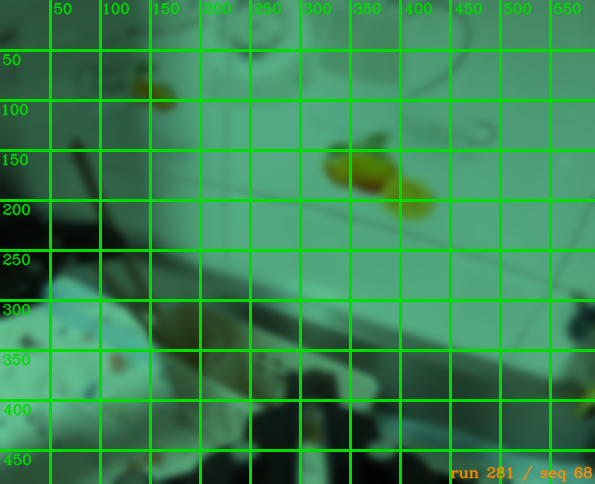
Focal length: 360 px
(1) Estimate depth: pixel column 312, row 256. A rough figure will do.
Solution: 357 mm.
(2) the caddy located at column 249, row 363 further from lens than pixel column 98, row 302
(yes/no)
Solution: No.
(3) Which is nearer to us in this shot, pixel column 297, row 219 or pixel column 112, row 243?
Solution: Pixel column 112, row 243.
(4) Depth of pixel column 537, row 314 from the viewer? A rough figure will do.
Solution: 283 mm.
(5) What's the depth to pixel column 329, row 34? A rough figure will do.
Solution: 251 mm.
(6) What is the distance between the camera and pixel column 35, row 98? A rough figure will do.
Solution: 407 mm.
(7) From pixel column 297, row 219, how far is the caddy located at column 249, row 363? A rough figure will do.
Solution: 144 mm.
